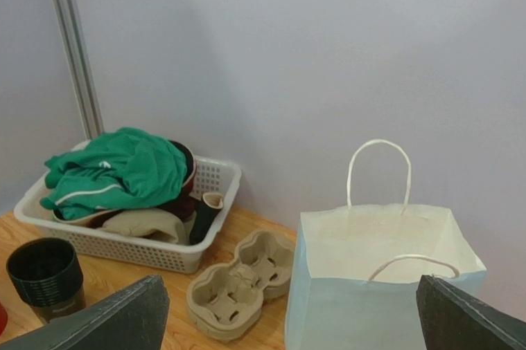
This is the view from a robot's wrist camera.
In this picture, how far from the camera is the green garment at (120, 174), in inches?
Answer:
28.9
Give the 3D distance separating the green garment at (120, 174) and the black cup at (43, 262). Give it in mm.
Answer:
181
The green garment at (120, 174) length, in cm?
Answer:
24.9
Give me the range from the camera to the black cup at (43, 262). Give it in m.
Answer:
0.674
